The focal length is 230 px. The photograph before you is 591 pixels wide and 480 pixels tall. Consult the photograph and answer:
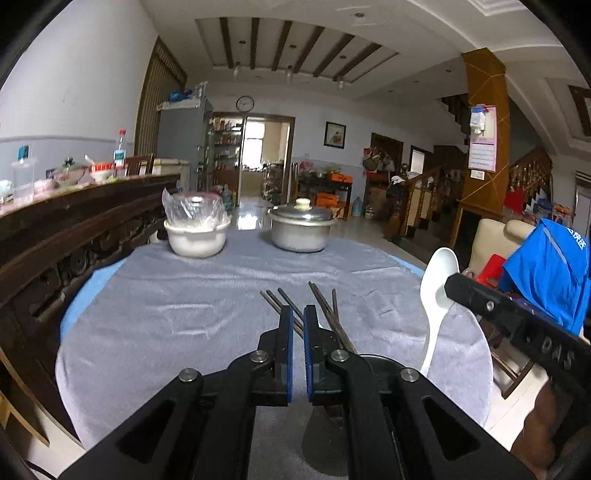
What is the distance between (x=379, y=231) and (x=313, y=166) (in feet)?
6.682

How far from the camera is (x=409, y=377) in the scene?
2.39 inches

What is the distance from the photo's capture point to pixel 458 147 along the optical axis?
404.8cm

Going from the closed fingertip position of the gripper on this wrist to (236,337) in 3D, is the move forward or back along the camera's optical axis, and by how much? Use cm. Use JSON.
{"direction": "forward", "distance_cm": 16.8}

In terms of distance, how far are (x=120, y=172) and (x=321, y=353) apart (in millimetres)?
1103

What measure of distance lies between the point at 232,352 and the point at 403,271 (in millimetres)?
509

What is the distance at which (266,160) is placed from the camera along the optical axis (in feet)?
15.358

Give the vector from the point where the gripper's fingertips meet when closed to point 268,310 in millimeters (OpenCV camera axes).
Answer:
(-45, 61, 240)

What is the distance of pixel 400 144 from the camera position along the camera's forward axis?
15.585 feet

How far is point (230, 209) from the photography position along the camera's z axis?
13.490 ft

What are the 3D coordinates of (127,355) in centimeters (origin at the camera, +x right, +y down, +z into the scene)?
(-22.0, 13.5, 21.5)

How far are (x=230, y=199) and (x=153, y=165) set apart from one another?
2.891 metres

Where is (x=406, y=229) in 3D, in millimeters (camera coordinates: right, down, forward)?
(1683, -359, 3114)

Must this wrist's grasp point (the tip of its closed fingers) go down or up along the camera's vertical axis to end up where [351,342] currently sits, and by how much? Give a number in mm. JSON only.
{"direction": "down", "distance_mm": 98}

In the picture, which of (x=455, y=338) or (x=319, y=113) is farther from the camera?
(x=319, y=113)

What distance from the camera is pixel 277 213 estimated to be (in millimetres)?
634

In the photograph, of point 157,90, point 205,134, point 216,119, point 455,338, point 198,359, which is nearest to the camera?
point 198,359

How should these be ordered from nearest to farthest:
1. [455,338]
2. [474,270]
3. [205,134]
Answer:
[455,338], [474,270], [205,134]

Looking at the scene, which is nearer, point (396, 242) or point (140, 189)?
point (140, 189)

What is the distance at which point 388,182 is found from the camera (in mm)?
4999

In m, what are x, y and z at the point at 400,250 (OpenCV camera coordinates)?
(1.459, -0.038, 2.890)

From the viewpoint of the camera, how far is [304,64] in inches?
112.05

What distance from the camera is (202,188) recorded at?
3036 millimetres

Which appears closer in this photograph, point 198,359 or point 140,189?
point 198,359

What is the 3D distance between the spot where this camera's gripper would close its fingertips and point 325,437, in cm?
15.4

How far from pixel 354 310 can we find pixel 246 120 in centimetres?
485.5

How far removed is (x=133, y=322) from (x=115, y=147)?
7.159 feet
